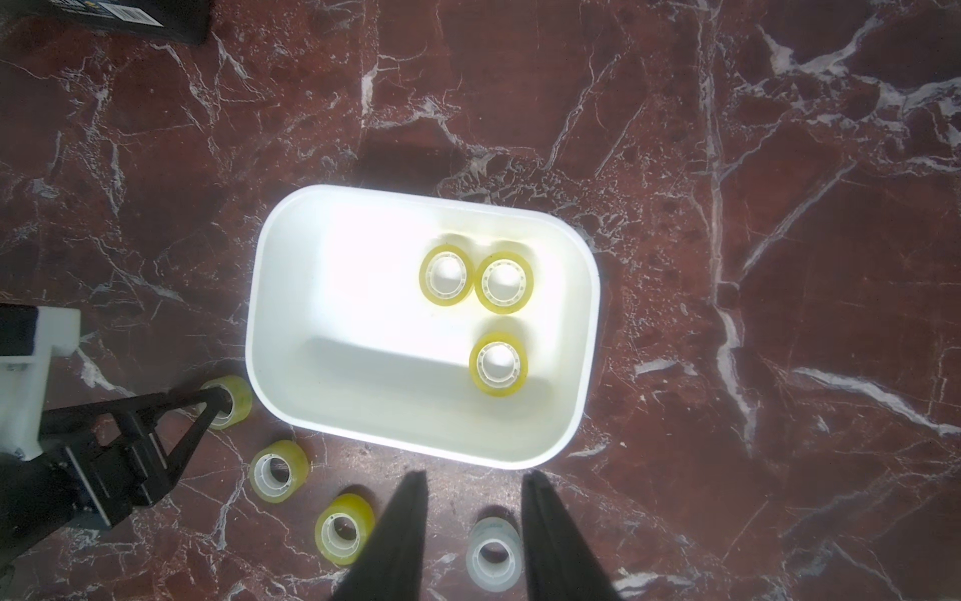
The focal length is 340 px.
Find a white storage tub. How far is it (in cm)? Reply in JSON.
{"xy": [358, 353], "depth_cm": 30.4}
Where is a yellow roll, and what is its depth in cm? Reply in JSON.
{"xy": [342, 549], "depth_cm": 29.6}
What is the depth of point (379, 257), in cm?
30.0
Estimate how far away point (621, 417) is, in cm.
28.6
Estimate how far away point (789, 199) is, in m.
0.270
